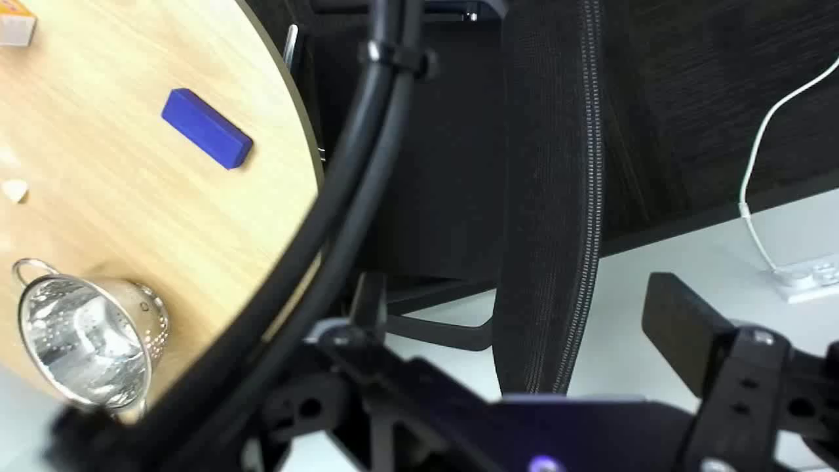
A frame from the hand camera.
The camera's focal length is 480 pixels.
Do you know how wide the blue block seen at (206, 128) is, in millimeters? Around 56 millimetres across.
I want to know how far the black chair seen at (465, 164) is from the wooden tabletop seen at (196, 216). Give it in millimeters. Roughly 463 millimetres in a straight line.
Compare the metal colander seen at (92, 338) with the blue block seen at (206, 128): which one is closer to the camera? The blue block is nearer.
